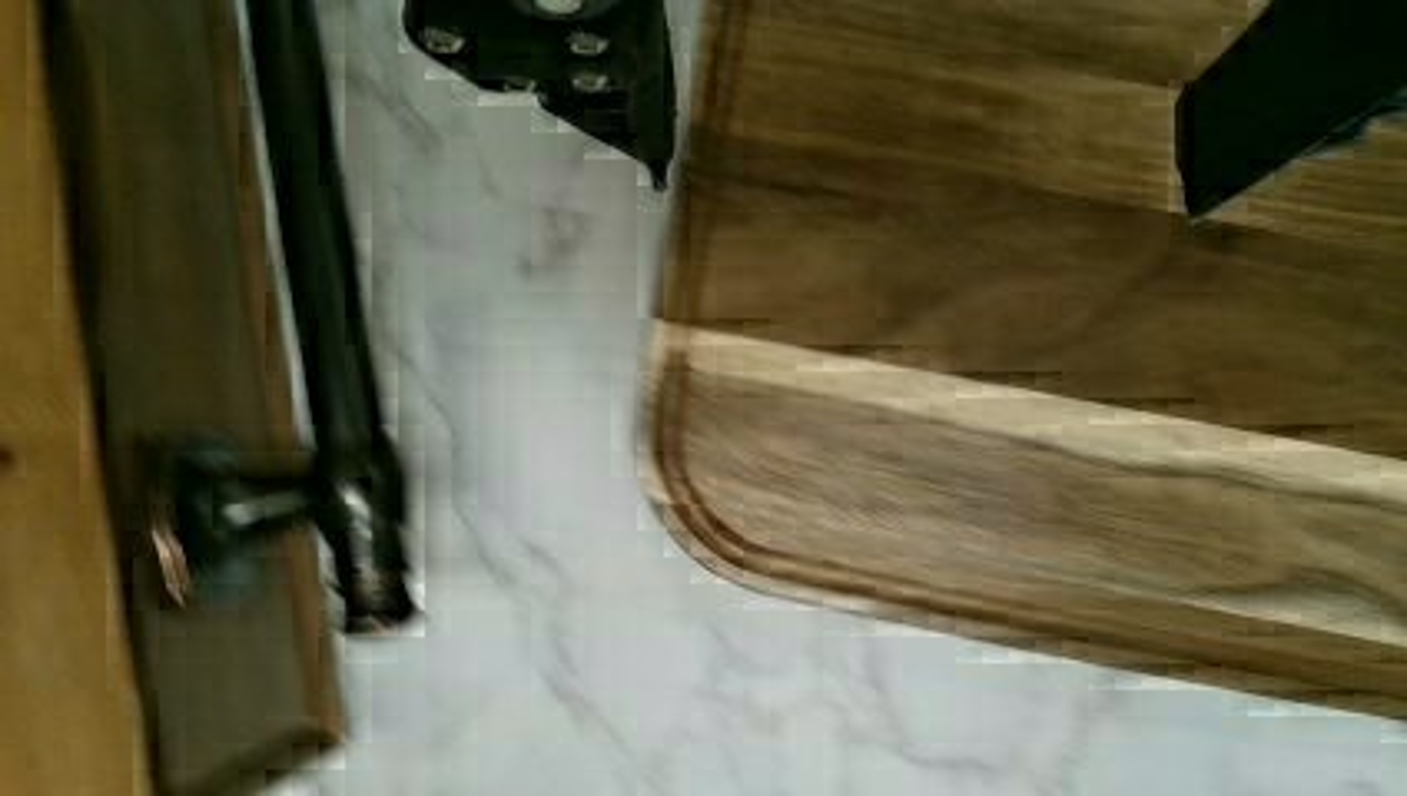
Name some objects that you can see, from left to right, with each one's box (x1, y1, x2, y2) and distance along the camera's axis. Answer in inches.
- wooden cutting board: [0, 0, 149, 796]; 10.0 in
- wooden drawer: [0, 0, 342, 796]; 11.9 in
- black metal handle: [149, 0, 415, 633]; 11.6 in
- wooden cutting board: [640, 0, 1407, 716]; 14.6 in

